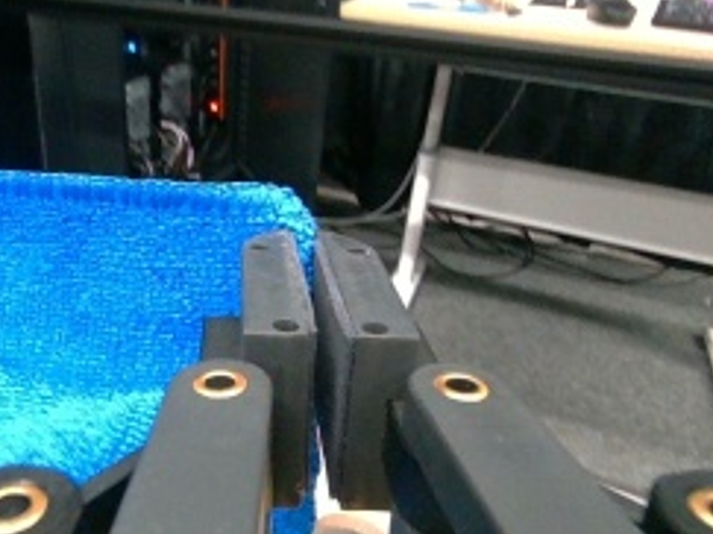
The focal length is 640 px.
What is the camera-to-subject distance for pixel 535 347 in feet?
5.12

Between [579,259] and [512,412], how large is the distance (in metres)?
1.95

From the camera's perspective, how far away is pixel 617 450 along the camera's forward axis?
4.297 ft

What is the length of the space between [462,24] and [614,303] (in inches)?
40.79

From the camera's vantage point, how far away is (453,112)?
1.76m

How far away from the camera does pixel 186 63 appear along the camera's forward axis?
177.9 centimetres

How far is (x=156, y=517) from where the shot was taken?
51 millimetres

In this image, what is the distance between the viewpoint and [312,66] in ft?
4.64

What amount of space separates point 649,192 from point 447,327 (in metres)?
0.52

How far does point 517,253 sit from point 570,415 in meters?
0.64

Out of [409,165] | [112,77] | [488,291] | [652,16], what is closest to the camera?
[652,16]

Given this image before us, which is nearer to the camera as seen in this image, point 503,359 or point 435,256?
point 503,359

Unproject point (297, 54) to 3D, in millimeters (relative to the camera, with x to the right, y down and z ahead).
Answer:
(-140, -499, 1489)

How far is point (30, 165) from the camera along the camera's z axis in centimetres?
127.2

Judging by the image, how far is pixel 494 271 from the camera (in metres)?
1.83

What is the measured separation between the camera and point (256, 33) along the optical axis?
91.1 cm

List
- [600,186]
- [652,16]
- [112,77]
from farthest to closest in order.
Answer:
[600,186]
[112,77]
[652,16]

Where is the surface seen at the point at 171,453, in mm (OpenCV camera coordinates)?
(-18, 18, 59)

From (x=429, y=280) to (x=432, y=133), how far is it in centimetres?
43.9

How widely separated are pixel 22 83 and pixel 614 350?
1.43 metres

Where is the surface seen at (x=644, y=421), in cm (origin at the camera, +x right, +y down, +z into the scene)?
(56.8, 31.0, 139.0)

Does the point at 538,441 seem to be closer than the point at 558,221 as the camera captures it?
Yes
